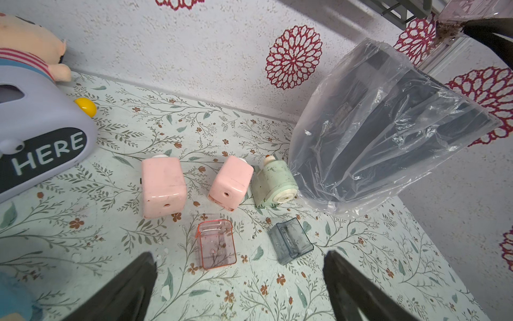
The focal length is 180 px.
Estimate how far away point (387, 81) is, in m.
0.256
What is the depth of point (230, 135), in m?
0.459
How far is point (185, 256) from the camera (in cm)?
26.2
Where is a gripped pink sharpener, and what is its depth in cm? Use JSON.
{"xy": [228, 190], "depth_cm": 27.3}
